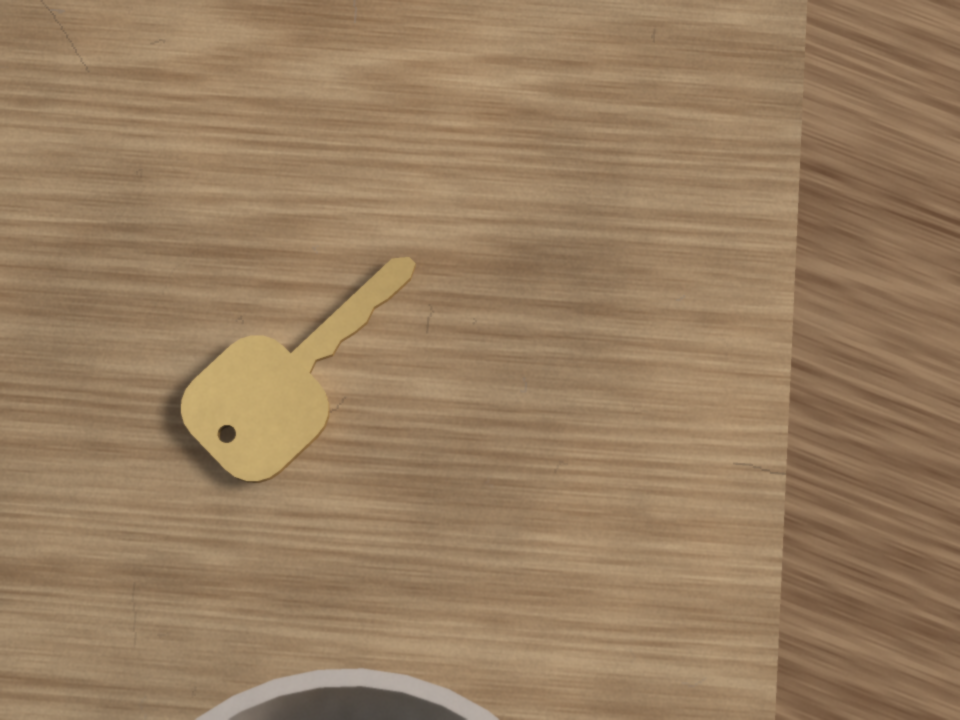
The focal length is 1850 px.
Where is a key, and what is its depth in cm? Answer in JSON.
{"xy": [277, 387], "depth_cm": 40.3}
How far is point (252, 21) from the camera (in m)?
0.422
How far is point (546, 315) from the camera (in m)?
0.411
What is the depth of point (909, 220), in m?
0.416
